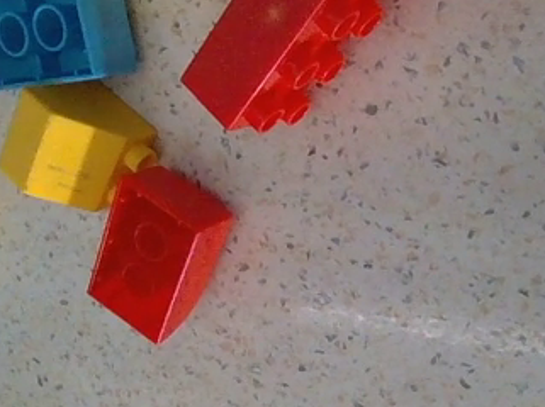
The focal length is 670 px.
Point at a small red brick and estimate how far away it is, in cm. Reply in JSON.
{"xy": [158, 253], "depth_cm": 20.8}
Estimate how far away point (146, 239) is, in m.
0.209
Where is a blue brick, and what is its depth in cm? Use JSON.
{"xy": [29, 26], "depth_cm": 20.0}
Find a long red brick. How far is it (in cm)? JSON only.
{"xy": [303, 0], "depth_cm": 15.2}
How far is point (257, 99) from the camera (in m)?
0.170
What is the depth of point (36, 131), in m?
0.199
